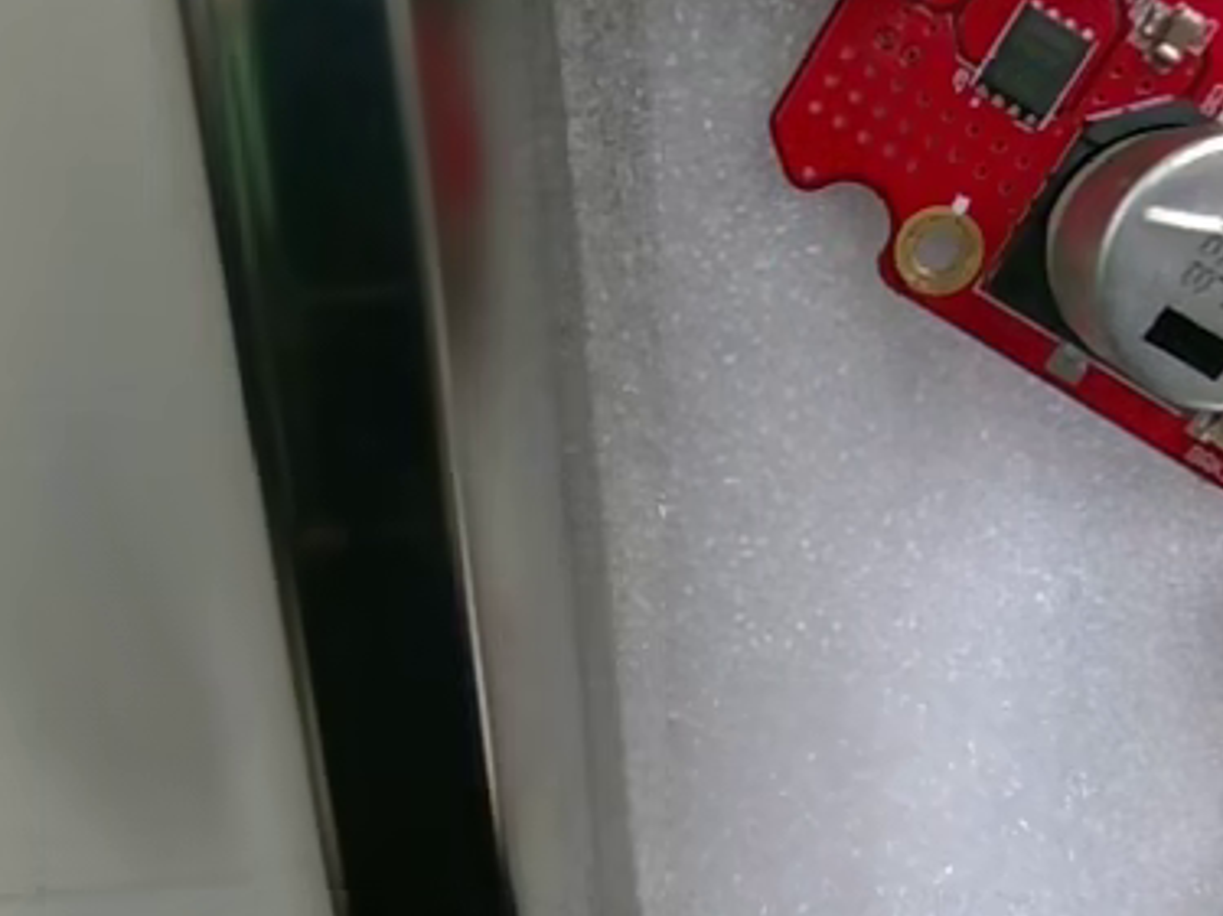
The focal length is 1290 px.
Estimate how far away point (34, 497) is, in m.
0.106
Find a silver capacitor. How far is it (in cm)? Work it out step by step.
Location: (1188, 265)
Edges: (1219, 132), (1219, 409)
Size in pixels = 409 - 132 = 277 px
Actual size ≈ 1.5 cm
Depth = focal length × actual size / size in pixels = 1290 × 1.5 / 277 = 7.0 cm
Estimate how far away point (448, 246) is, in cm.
7.0
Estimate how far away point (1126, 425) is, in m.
0.091
